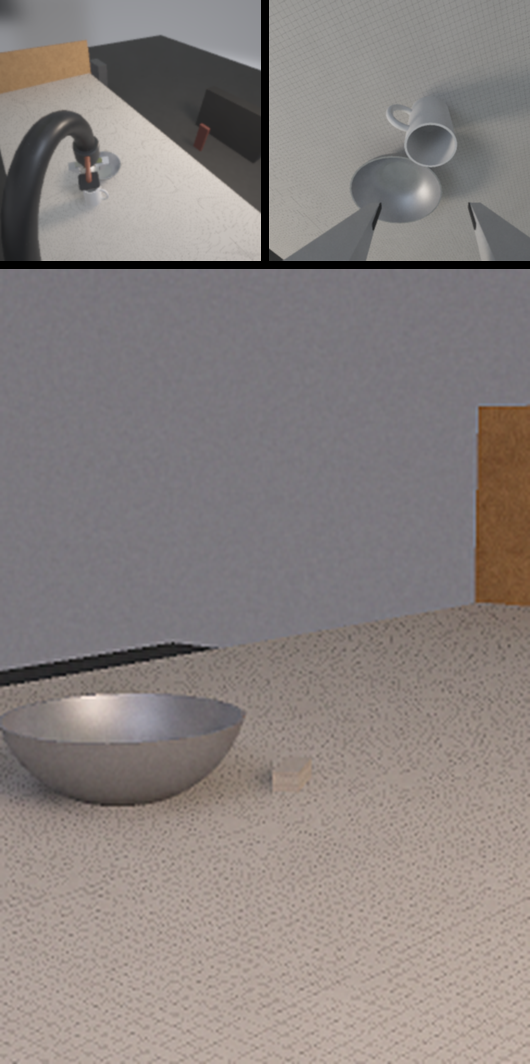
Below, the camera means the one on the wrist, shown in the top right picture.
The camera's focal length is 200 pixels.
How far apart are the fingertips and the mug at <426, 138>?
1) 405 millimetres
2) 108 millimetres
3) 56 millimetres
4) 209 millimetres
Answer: 4
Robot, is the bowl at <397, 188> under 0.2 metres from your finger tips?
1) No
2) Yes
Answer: 1
